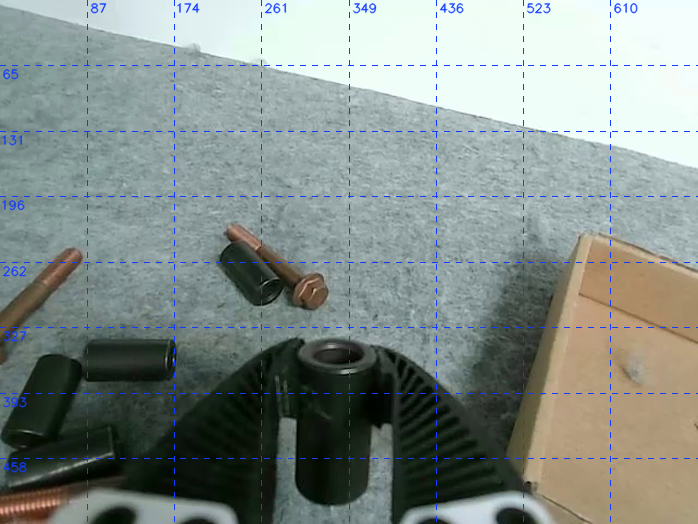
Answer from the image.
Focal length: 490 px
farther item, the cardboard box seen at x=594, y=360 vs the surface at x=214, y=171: the surface at x=214, y=171
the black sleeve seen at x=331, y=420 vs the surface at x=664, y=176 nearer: the black sleeve seen at x=331, y=420
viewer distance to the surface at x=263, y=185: 12 inches
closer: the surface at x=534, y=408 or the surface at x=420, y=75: the surface at x=534, y=408
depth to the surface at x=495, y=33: 15 inches
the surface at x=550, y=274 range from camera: 12 inches
